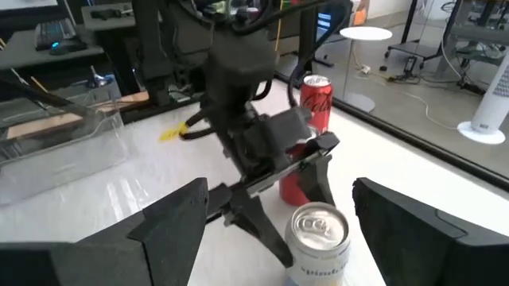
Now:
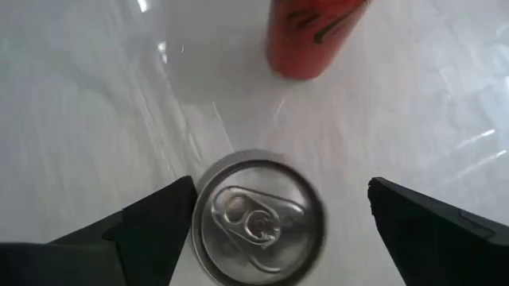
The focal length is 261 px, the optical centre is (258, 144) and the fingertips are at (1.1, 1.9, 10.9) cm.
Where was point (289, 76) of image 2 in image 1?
[295, 204]
